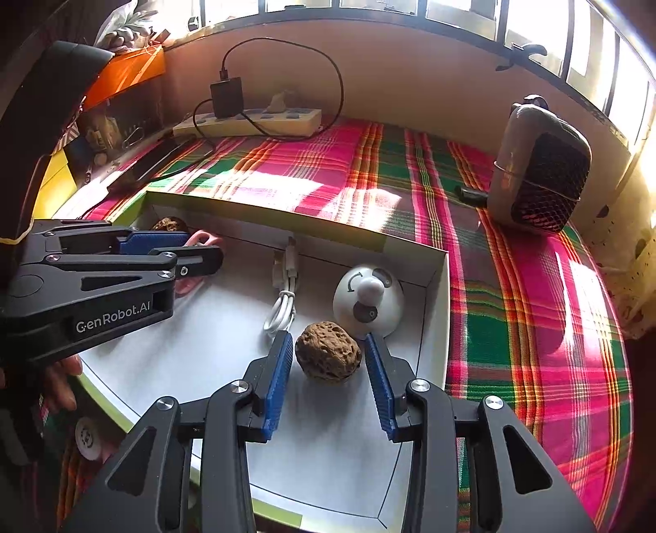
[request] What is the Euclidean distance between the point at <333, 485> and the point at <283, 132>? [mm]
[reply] 383 millimeters
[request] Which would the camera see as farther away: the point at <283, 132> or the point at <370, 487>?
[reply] the point at <283, 132>
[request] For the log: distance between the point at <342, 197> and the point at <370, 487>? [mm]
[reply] 219 millimeters
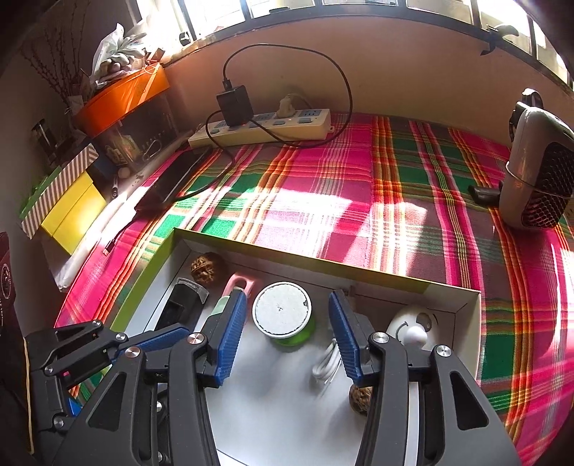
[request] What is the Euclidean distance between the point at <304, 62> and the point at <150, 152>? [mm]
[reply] 389 millimeters
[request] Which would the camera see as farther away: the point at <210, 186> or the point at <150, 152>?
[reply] the point at <150, 152>
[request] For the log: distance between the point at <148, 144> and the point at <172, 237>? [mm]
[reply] 388 millimeters
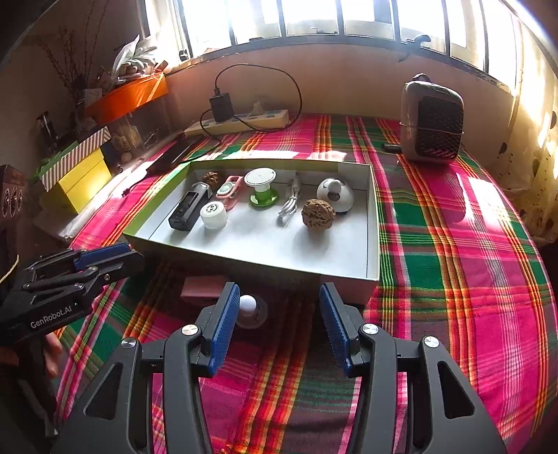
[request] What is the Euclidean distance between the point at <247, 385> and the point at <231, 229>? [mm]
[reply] 151 millimeters
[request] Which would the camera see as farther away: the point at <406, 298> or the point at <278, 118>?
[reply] the point at <278, 118>
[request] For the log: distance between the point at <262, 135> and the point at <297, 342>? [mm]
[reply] 391 millimeters
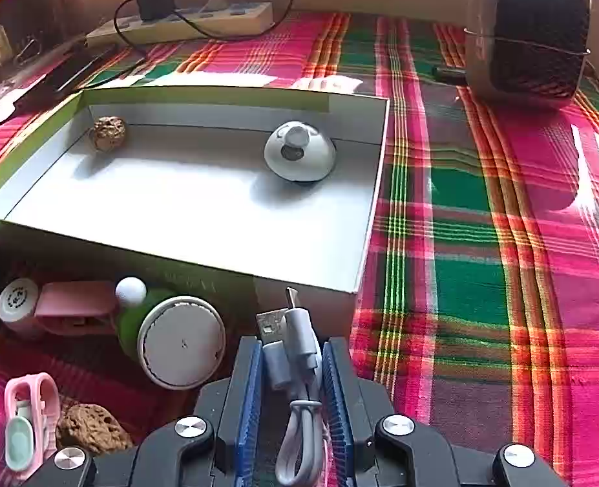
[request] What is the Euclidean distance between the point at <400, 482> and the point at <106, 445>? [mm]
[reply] 98 millimeters
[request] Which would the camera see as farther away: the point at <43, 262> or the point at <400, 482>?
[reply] the point at <43, 262>
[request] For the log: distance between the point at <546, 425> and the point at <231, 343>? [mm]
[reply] 141 millimeters
